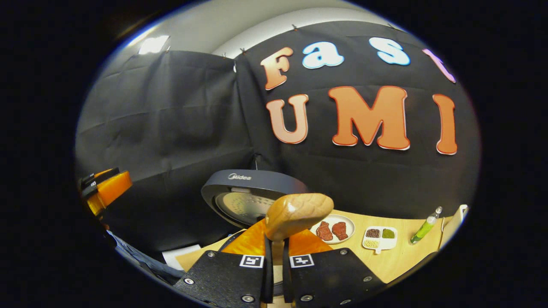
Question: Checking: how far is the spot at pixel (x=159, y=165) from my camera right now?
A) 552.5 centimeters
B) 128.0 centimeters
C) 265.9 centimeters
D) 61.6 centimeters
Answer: D

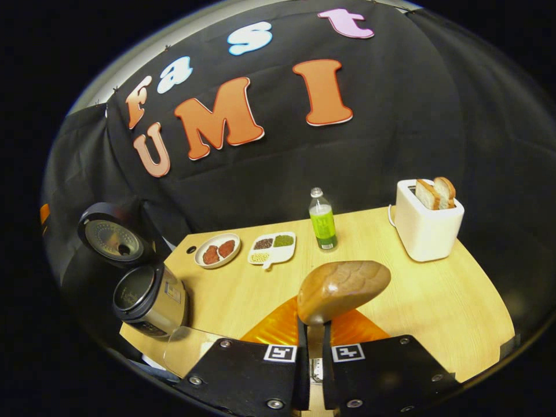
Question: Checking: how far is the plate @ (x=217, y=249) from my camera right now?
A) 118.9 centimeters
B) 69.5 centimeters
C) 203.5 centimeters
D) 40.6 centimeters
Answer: B

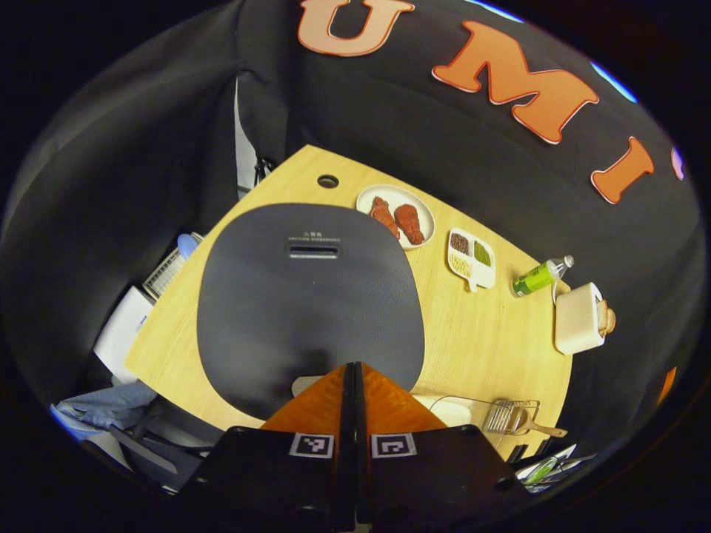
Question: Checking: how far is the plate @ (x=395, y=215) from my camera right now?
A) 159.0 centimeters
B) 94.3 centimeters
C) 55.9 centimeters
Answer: C

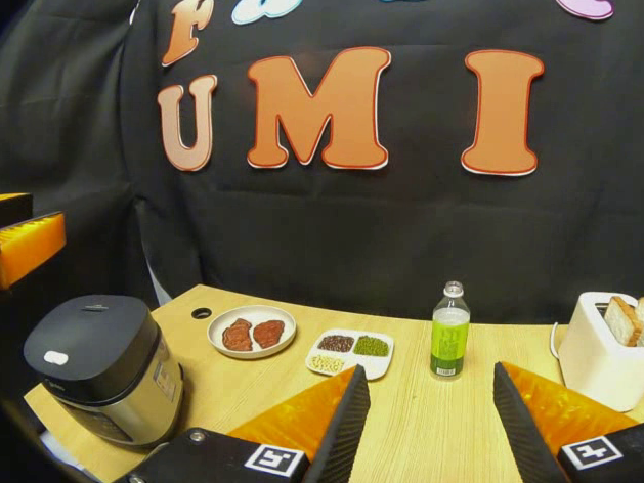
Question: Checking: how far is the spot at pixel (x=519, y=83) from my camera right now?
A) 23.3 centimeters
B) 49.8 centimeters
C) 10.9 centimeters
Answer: B

